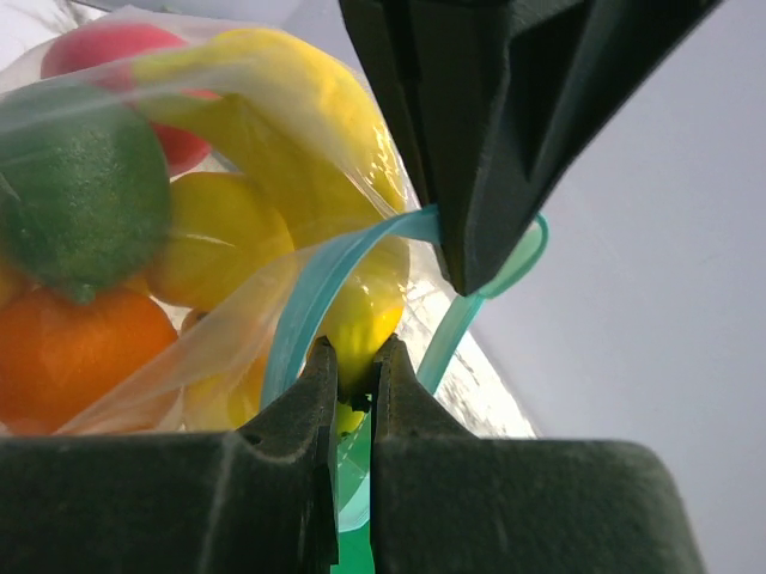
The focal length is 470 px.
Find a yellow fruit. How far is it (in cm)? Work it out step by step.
Pixel: (230, 232)
Opposite edges: (147, 278), (262, 194)
Apparent size = √((262 - 147)² + (278 - 194)²) = 142 px
Actual size ≈ 5.1 cm
Depth = focal length × actual size / apparent size = 470 × 5.1 / 142 = 16.9 cm
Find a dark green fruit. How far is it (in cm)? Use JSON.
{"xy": [84, 172], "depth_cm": 15.3}
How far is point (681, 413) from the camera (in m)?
0.643
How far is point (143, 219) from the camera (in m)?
0.161
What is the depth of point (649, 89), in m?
0.569
